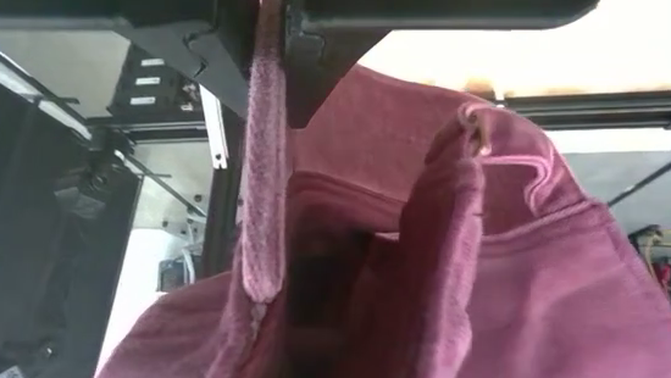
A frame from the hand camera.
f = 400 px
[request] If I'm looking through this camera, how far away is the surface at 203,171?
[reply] 2.98 meters
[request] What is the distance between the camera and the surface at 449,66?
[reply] 0.55 meters
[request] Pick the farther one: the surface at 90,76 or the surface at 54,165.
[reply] the surface at 54,165
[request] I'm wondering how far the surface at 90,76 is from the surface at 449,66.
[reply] 2.05 meters
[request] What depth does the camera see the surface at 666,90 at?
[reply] 0.59 meters
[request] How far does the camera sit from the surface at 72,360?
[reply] 2.35 meters
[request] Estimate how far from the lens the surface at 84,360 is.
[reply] 2.45 meters
